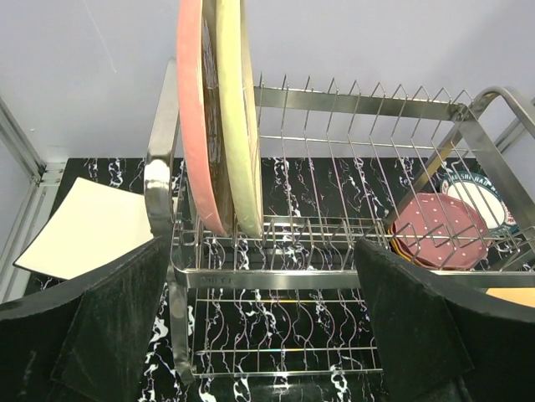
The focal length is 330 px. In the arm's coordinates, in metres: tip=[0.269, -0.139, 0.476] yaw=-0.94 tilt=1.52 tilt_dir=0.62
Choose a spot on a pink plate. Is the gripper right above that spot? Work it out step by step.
Pink plate: pixel (199, 110)
Where the gripper would land: (229, 393)
Offset right in the image: about -0.039 m
Offset up in the image: about 0.078 m
Image right, in the arm's axes = (cos(yaw), sin(yaw)) = (cos(-0.94), sin(-0.94)) = (0.590, -0.808)
Image up, in the arm's axes = (-sin(yaw), cos(yaw)) = (0.808, 0.590)
Move = offset right * image right + offset up * image up = -0.039 * (0.590, -0.808) + 0.078 * (0.808, 0.590) = (0.040, 0.078) m
New position = tip + move = (0.269, -0.139) + (0.040, 0.078) = (0.309, -0.061) m
Distance to move = sqrt(0.040^2 + 0.078^2) = 0.088 m
Lined up (within 0.02 m)? 0.088 >= 0.02, so no
